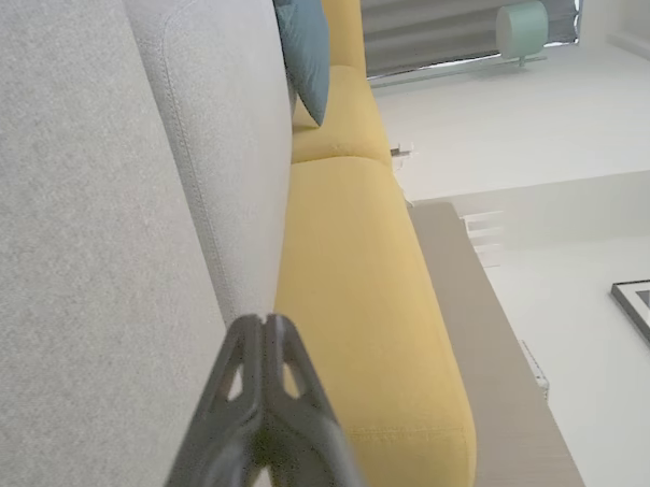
- What's the depth of the surface at 438,245 in this frame? Round it. Tell me briefly.
- 6 feet.
- If I'm looking through this camera, how far away is the surface at 262,167? Round it. Tell me briefly.
- The depth is 3 feet.
- From where this photo was taken, how far away is the surface at 321,320? Round it. Tell me briefly.
- Depth: 3 feet.
